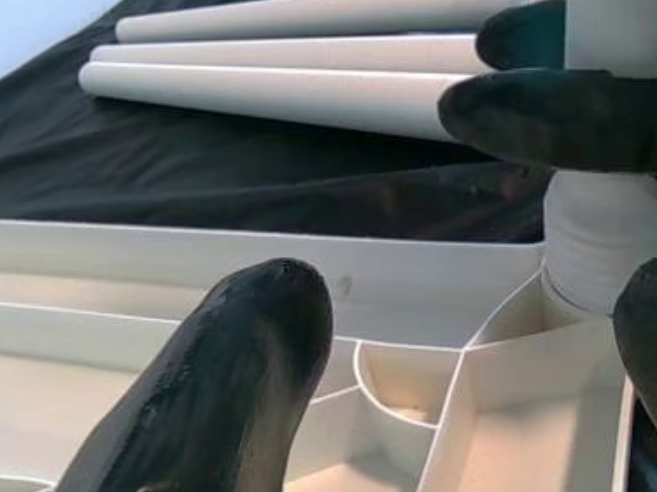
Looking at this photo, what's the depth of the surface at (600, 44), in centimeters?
Approximately 18.0 cm
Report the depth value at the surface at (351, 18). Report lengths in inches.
Approximately 19.0 in
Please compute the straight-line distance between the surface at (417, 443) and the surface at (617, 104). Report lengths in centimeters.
Approximately 10.8 cm
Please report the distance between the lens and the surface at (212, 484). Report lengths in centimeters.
Approximately 6.6 cm
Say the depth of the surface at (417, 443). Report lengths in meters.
Approximately 0.205 m
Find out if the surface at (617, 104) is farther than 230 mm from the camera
No
